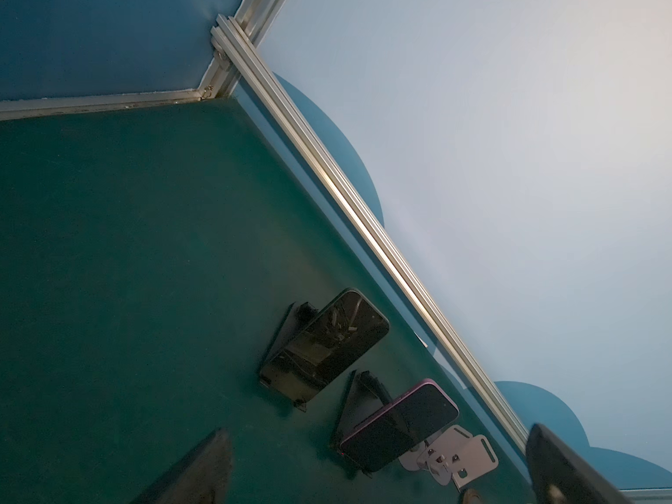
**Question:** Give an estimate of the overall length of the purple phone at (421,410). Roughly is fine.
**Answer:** About 6 inches.

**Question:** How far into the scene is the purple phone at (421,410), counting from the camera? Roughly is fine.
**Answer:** About 14 inches.

